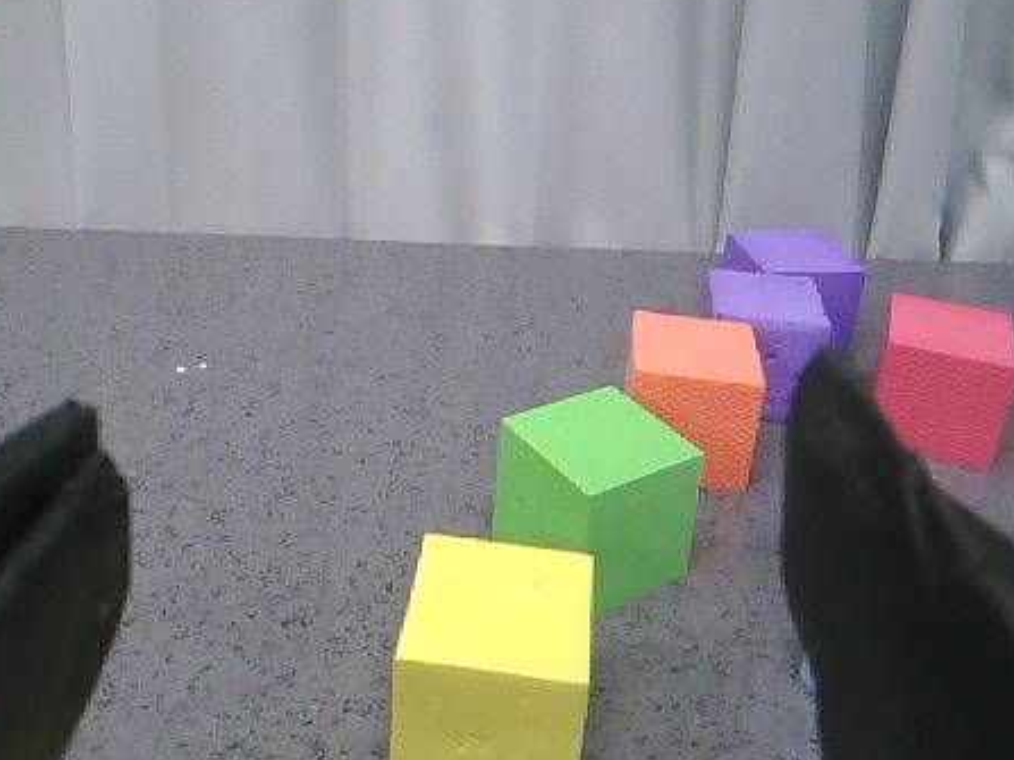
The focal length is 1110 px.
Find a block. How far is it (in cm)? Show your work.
Location: (491, 663)
Edge pixels: (393, 666), (589, 692)
Span in the image = √((589 - 393)² + (692 - 666)²) = 198 px
True span ≈ 6.0 cm
Depth = focal length · true span / span in the image = 1110 · 6.0 / 198 = 33.6 cm
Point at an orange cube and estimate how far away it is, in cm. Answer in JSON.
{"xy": [697, 375], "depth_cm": 51.3}
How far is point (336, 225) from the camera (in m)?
0.785
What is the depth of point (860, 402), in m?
0.098
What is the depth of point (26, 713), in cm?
8.6
